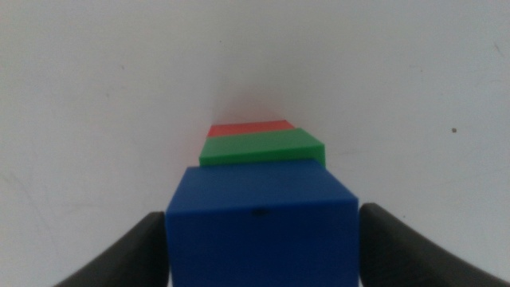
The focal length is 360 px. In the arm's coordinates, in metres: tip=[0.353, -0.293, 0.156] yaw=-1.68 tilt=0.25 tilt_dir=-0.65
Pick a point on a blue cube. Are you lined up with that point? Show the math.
Blue cube: pixel (261, 231)
Where the gripper would land: (266, 237)
Gap right in the picture ≈ -0.002 m
Gap up in the picture ≈ 0.004 m
Picture right, in the arm's axes = (cos(yaw), sin(yaw)) = (cos(-1.68), sin(-1.68)) = (-0.109, -0.994)
Picture up, in the arm's axes = (-sin(yaw), cos(yaw)) = (0.994, -0.109)
Move = gap right * picture right + gap up * picture up = -0.002 * (-0.109, -0.994) + 0.004 * (0.994, -0.109) = (0.004, 0.002) m
New position = tip + move = (0.353, -0.293) + (0.004, 0.002) = (0.357, -0.291) m
Distance to move = sqrt(0.004^2 + 0.002^2) = 0.004 m
Lined up (within 0.02 m)? 0.004 < 0.02, so yes
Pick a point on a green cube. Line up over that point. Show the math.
Green cube: pixel (263, 147)
Where the gripper would land: (266, 237)
Gap right in the picture ≈ 0.009 m
Gap up in the picture ≈ 0.019 m
Picture right, in the arm's axes = (cos(yaw), sin(yaw)) = (cos(-1.68), sin(-1.68)) = (-0.109, -0.994)
Picture up, in the arm's axes = (-sin(yaw), cos(yaw)) = (0.994, -0.109)
Move = gap right * picture right + gap up * picture up = 0.009 * (-0.109, -0.994) + 0.019 * (0.994, -0.109) = (0.018, -0.011) m
New position = tip + move = (0.353, -0.293) + (0.018, -0.011) = (0.371, -0.304) m
Distance to move = sqrt(0.018^2 + (-0.011)^2) = 0.021 m
Lined up before moving (within 0.02 m)? 0.021 >= 0.02, so no
